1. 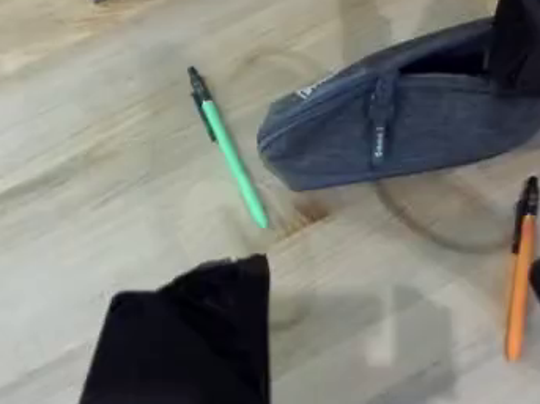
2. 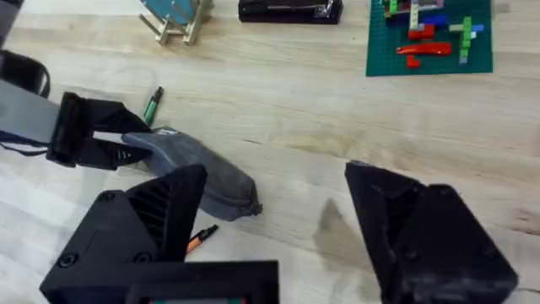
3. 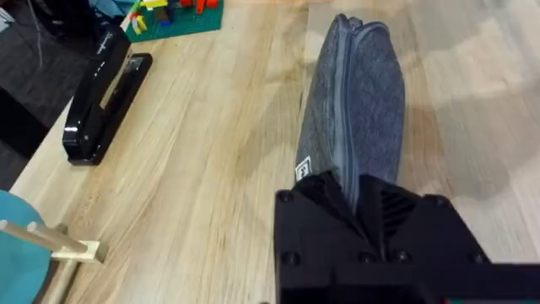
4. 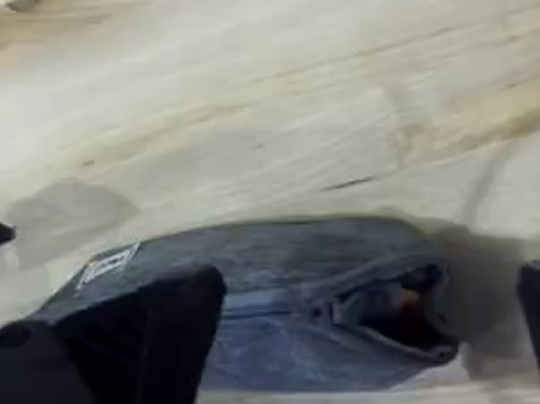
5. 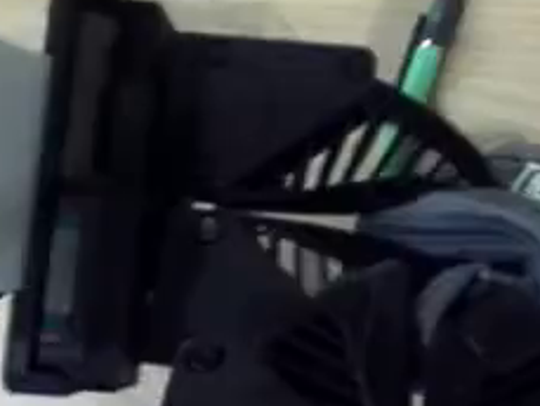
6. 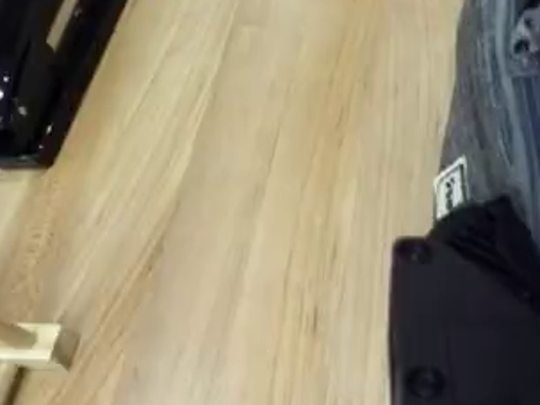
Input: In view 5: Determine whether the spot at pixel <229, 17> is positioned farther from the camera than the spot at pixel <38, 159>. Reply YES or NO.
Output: YES
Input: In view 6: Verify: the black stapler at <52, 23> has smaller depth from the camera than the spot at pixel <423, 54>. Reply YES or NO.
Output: NO
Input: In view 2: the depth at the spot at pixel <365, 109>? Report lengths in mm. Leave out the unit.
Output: 448
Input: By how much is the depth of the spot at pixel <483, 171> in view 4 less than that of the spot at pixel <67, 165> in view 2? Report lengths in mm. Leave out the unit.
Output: 129
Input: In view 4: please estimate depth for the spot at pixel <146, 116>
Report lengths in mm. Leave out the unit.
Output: 411
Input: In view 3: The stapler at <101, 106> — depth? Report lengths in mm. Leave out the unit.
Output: 355
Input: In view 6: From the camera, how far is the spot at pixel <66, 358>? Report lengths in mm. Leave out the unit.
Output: 303
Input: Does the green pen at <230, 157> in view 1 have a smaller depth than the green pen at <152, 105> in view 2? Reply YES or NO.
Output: YES
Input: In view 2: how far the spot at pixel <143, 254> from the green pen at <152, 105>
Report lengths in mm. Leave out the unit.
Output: 512
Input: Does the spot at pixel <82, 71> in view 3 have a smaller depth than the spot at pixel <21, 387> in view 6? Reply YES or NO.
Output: NO
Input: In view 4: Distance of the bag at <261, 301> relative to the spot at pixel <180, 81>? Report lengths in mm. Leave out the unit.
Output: 173
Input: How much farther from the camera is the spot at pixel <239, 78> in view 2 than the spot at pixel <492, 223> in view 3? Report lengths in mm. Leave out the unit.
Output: 299
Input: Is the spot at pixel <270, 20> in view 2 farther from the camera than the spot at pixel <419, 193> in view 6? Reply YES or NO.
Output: YES
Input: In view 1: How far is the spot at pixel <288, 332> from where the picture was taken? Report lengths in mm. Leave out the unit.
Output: 434
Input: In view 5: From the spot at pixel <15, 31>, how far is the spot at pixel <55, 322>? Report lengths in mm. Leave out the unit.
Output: 303
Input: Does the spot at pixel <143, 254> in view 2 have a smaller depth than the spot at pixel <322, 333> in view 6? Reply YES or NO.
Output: YES
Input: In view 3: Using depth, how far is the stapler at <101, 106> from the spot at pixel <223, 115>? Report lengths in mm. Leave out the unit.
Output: 143
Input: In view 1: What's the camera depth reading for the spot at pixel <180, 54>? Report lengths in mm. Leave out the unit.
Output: 486
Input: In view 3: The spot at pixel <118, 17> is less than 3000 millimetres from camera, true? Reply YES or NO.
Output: YES
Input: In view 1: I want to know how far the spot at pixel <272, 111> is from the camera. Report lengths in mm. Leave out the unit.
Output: 437
